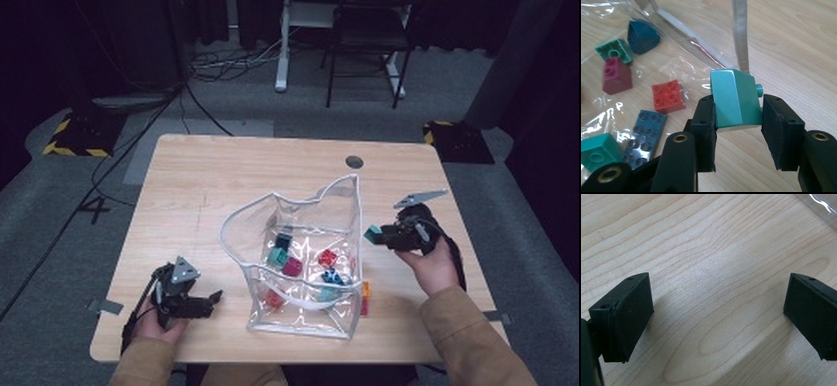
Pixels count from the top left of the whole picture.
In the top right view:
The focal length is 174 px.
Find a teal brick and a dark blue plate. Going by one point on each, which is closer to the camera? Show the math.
Teal brick: at (735, 99), depth ≈ 8.9 cm
Dark blue plate: at (646, 132), depth ≈ 19.2 cm
Depths: 8.9 < 19.2
Closer: teal brick
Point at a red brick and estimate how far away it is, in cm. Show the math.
Location: (667, 96)
Edge pixels: (653, 100), (685, 93)
Size in pixels = √((685 - 653)² + (100 - 93)²) = 33 px
Physical size ≈ 3.8 cm
Distance = focal length · physical size / size in pixels = 174 · 3.8 / 33 = 20.0 cm
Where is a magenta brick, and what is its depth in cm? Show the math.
Location: (617, 73)
Edge pixels: (617, 57), (617, 92)
Size in pixels = 92 - 57 = 35 px
Physical size ≈ 4.4 cm
Distance = focal length · physical size / size in pixels = 174 · 4.4 / 35 = 21.9 cm
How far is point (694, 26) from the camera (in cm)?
26.0
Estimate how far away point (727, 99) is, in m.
0.090
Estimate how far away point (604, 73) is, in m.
0.205
